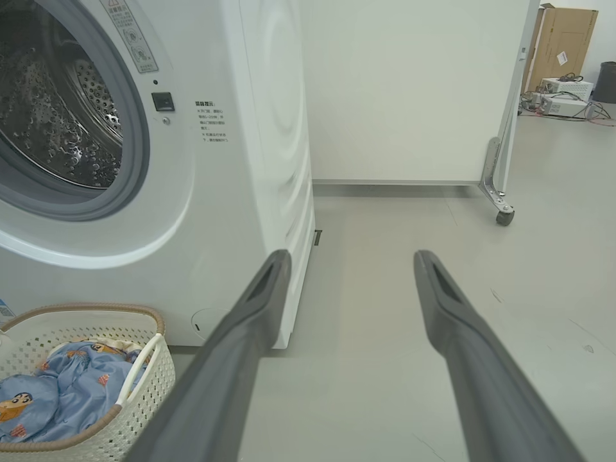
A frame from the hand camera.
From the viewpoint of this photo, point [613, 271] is 74.7 centimetres away.
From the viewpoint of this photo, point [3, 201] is 50.8 centimetres away.
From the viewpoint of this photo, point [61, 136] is 71.0 centimetres away.
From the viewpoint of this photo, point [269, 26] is 45.7 centimetres away.
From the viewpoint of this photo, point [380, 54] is 91.3 centimetres away.
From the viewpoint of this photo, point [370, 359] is 60.7 centimetres away.
